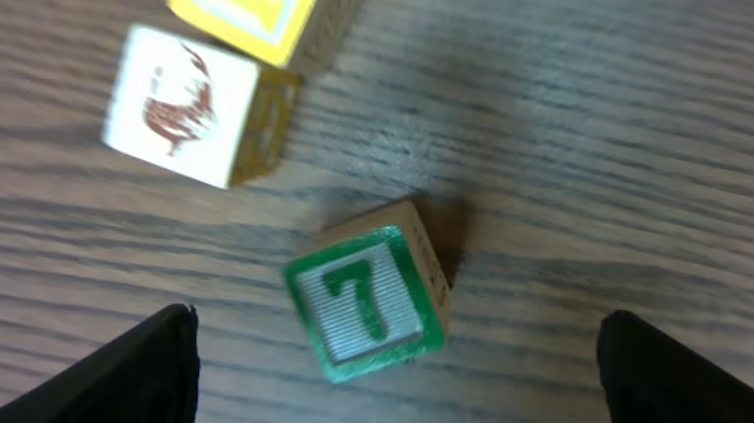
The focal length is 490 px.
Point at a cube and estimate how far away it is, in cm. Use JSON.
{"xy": [200, 106], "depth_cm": 10.8}
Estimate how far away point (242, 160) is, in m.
0.12
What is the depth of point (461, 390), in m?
0.14
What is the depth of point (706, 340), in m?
0.13
